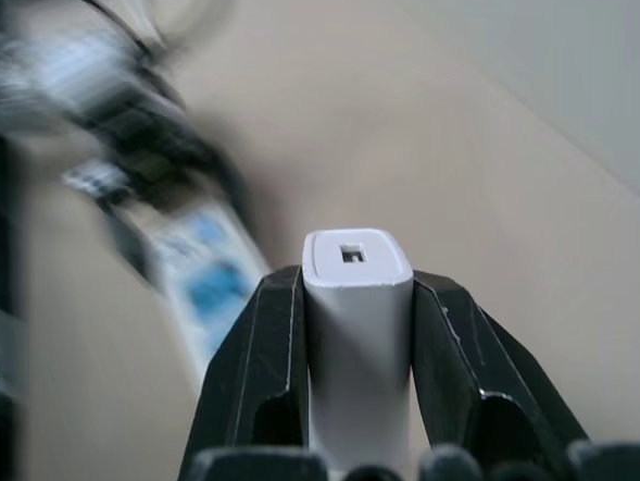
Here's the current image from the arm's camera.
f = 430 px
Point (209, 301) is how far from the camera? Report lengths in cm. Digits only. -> 23.1
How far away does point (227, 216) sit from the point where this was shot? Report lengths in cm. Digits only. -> 25.8
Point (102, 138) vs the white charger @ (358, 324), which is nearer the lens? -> white charger @ (358, 324)
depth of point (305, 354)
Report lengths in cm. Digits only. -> 7.9
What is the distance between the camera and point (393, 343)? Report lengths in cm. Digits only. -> 8.3
